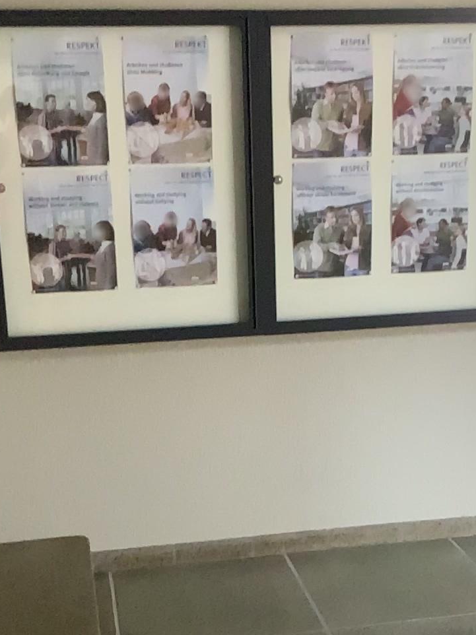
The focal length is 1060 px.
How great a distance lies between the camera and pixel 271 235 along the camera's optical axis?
387 cm

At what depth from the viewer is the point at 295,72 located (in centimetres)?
379

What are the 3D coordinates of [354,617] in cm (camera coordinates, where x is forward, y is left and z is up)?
(350, -39, -101)

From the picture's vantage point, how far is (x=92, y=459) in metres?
3.90

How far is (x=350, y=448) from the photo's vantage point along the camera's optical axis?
13.4 feet

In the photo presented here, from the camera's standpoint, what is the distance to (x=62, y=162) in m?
3.68

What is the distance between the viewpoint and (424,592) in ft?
12.0

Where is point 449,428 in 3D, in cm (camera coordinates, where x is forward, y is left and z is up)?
(413, -83, -44)

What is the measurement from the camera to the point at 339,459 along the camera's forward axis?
4.08m

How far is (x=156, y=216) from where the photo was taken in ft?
12.4

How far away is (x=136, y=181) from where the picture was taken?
148 inches

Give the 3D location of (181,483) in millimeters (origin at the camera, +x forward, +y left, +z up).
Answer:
(3984, 214, -630)
